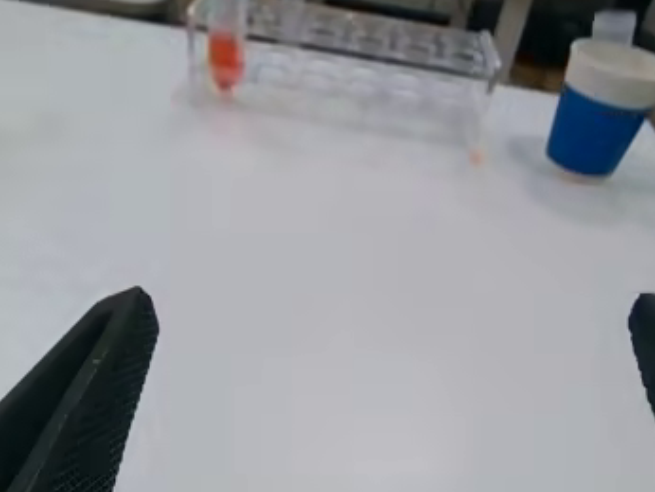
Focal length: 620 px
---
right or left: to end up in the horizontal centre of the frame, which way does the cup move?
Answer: left
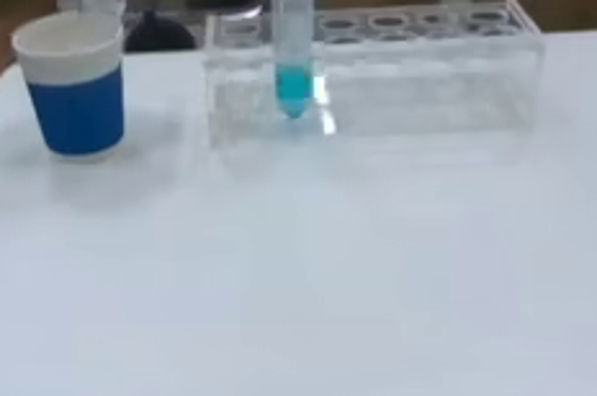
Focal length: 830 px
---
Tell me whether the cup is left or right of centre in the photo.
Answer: left
